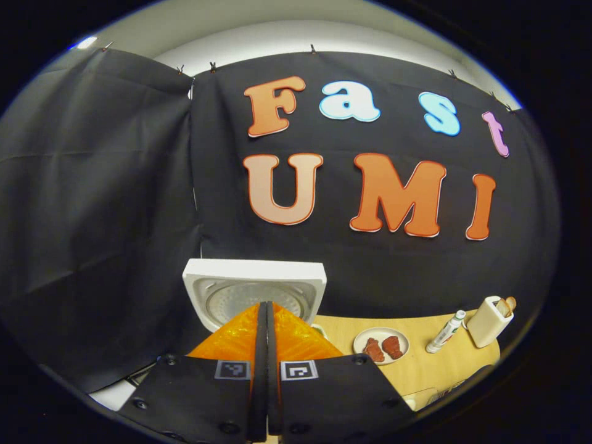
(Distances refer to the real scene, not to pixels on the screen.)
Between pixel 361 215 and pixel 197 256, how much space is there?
84.9 cm

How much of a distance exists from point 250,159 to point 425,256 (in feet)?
2.757

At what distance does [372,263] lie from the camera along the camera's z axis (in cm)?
71.2

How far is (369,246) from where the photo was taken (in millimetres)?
704

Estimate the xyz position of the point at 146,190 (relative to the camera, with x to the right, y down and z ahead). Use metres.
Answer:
(-0.577, -0.144, 0.599)

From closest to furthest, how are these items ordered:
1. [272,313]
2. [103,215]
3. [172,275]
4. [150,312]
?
1. [272,313]
2. [103,215]
3. [150,312]
4. [172,275]

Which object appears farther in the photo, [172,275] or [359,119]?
[172,275]

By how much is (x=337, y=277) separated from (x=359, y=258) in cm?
13.0

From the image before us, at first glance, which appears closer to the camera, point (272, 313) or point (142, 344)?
point (272, 313)

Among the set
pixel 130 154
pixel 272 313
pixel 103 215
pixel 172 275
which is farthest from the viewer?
pixel 172 275

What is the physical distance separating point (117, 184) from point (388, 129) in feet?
3.235

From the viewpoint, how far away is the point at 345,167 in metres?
0.672

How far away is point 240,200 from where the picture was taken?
86.3 cm

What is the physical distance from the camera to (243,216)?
86.7 cm

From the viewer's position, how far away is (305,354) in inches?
3.14

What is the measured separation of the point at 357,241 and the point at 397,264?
0.202m

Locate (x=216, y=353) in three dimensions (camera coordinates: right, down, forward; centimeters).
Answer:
(-3.6, 7.6, 7.2)

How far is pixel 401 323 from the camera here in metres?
0.639

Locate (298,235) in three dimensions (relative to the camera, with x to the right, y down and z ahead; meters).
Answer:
(0.012, 0.062, 0.776)

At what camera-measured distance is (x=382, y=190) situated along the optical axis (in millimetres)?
646

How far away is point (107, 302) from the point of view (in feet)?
1.286

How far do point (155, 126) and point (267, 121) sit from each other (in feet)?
1.646

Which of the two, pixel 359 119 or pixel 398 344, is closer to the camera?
pixel 398 344
